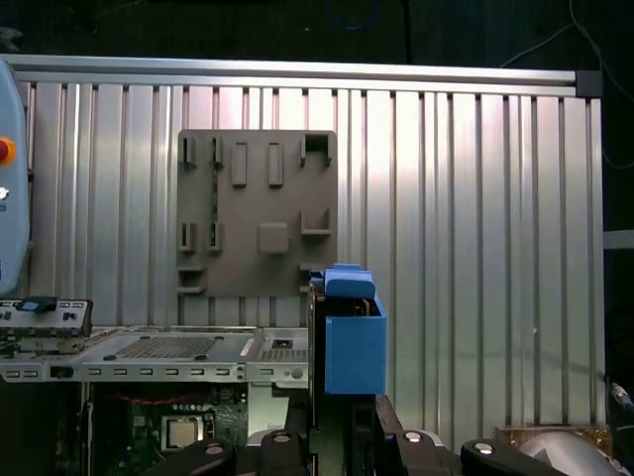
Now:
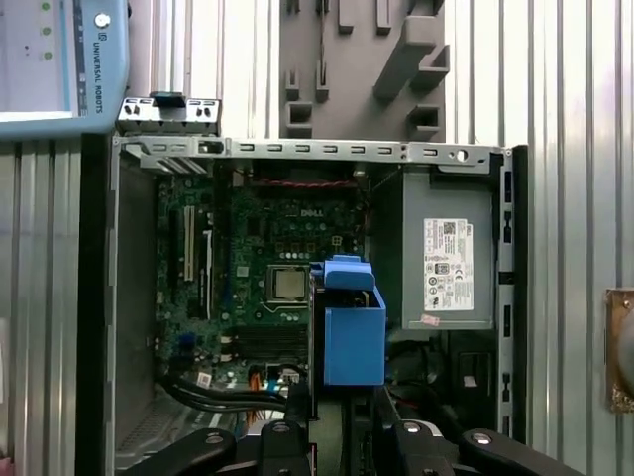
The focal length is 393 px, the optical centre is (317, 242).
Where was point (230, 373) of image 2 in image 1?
out of view
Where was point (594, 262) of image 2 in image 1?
[484, 401]
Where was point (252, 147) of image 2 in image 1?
[99, 372]
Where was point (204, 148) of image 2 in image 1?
[55, 373]
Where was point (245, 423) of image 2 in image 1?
out of view
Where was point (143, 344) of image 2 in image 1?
out of view
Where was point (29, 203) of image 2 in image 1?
out of view
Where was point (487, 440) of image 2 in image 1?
on the gripper
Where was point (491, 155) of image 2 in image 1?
hidden
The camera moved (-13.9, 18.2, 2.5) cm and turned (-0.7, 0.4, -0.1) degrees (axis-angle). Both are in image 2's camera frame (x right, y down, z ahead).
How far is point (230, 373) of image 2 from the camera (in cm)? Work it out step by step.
Same point in image 1: out of view, so can't triangulate
Depth ≈ 44.7 cm
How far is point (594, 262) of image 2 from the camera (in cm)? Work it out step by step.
Same point in image 1: (484, 401)
Lens distortion: small
Corrected for the turn = (484, 401) rotated by (0.7, -0.4, 0.1) degrees = (480, 395)
Shift in y = 395 − 262 = 133 px
Pixels from centre = 395 − 242 = 153 px
Depth = (focal length × move down − pixels from centre × move ahead) / shift = (393 × 18.2 − 153 × 2.5) / 133 = (7152.6 − 382.5) / 133 = 6770.1 / 133 = 50.9 cm
